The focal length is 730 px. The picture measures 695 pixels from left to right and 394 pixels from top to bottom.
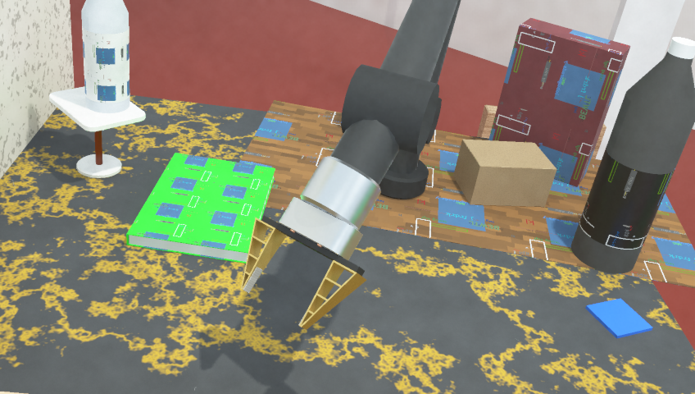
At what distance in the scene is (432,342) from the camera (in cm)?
81.6

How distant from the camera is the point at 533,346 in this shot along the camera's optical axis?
83.4 cm

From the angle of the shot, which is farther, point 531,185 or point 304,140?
point 304,140

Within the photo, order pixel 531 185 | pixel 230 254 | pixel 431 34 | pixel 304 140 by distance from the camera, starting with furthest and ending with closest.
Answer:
pixel 304 140
pixel 531 185
pixel 230 254
pixel 431 34

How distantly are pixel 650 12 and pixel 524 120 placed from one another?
169.0 cm

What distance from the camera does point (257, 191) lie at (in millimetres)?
1006

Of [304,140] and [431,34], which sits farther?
[304,140]

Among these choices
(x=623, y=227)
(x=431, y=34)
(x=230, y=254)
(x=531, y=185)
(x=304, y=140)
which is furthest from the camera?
(x=304, y=140)

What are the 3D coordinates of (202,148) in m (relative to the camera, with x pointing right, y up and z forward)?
(-0.223, 0.075, 1.127)

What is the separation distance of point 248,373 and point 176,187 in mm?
340

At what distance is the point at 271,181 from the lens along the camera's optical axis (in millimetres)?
1060

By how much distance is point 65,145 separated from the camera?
1075 millimetres

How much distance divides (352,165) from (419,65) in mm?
136

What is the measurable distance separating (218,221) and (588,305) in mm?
476

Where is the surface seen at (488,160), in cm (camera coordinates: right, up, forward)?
(20.8, 5.4, 107.6)

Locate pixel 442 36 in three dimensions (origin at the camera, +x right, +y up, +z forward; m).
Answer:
(0.103, 0.175, 0.798)

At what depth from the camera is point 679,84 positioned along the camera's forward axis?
0.867 metres

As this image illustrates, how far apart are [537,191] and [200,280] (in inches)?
20.88

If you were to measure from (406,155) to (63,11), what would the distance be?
592mm

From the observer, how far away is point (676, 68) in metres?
0.867

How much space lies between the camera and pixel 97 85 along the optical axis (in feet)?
3.093

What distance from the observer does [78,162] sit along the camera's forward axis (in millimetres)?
1023
